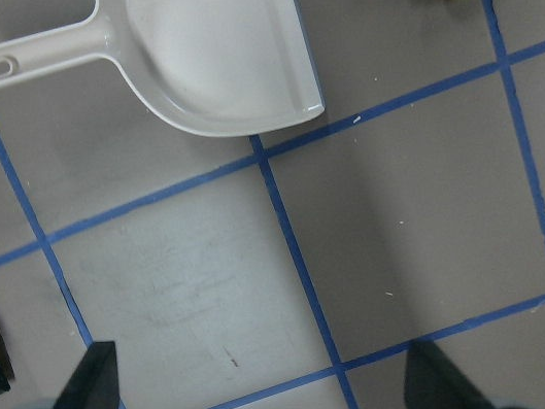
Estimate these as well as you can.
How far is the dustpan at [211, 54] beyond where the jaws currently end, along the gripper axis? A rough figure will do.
The dustpan at [211, 54] is 32 cm ahead.

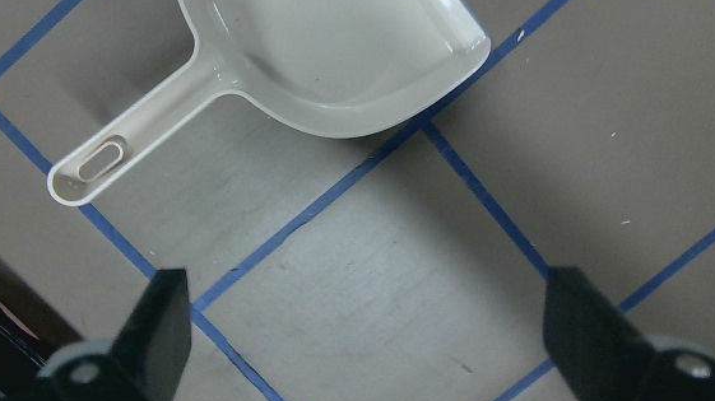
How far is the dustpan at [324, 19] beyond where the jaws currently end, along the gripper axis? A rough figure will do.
The dustpan at [324, 19] is 30 cm ahead.

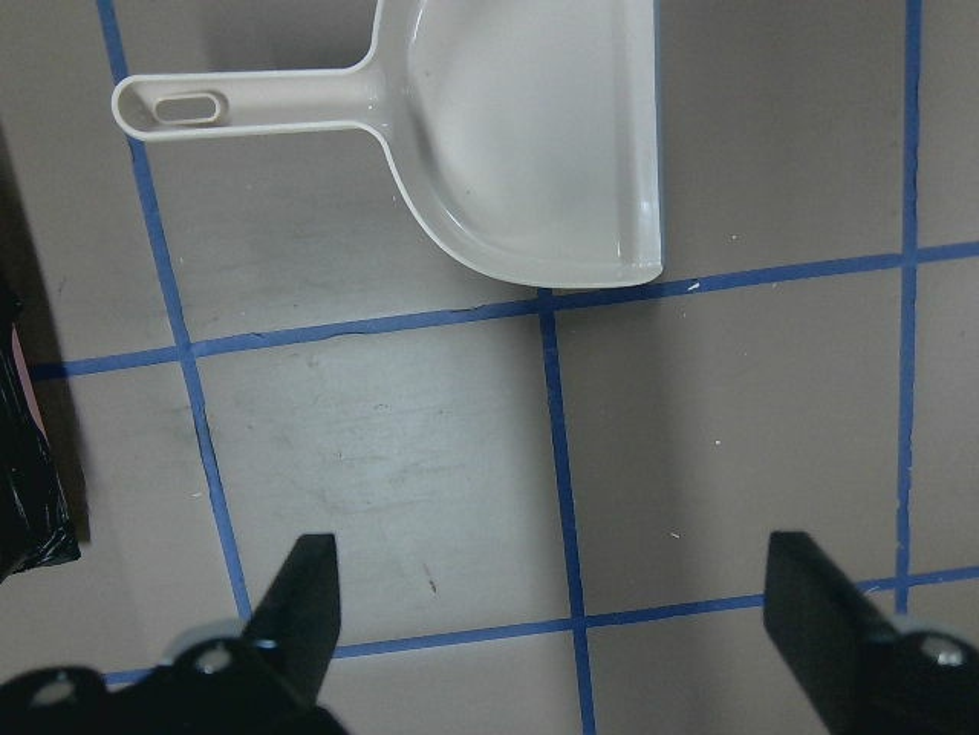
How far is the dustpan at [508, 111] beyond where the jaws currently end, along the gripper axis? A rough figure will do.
The dustpan at [508, 111] is 31 cm ahead.

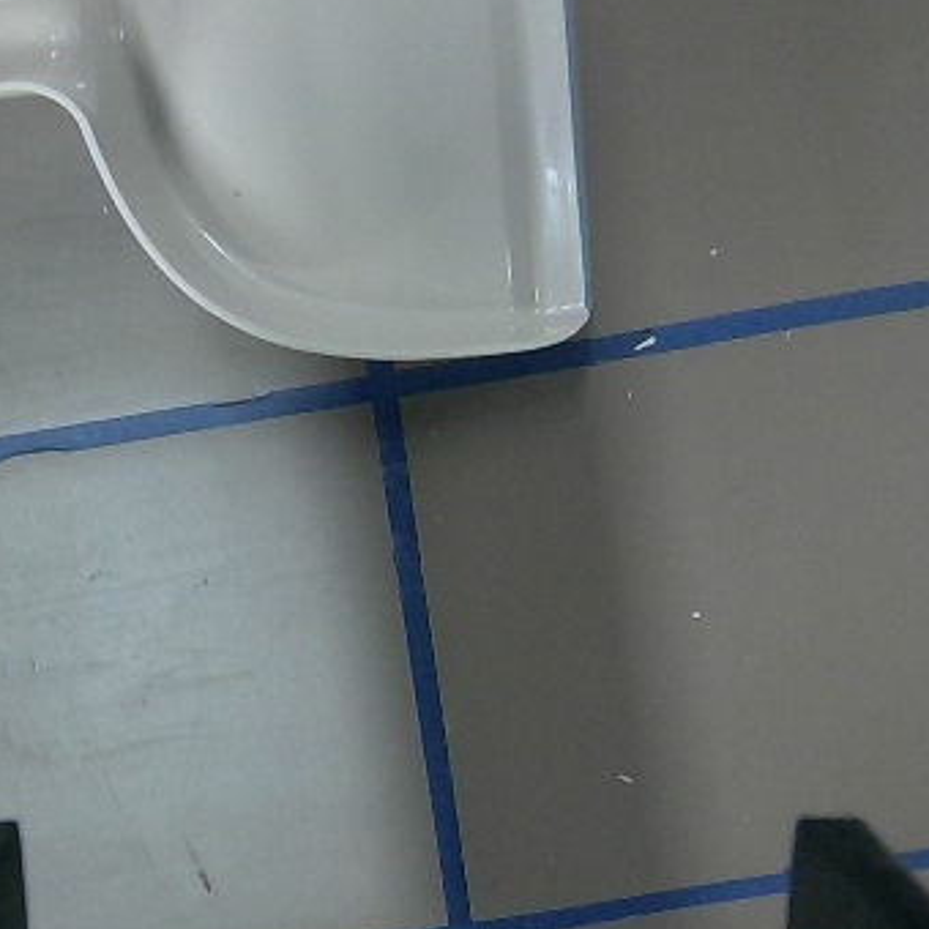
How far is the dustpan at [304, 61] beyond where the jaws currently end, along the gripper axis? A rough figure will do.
The dustpan at [304, 61] is 31 cm ahead.

